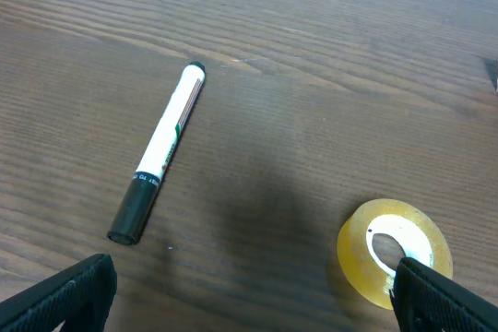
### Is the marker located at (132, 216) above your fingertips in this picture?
Yes.

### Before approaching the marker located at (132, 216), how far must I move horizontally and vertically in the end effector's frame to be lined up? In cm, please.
Left 6.3cm, then down 2.2cm.

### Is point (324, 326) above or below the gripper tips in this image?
Below.

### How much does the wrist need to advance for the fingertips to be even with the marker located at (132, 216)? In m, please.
Roughly 0.061m.

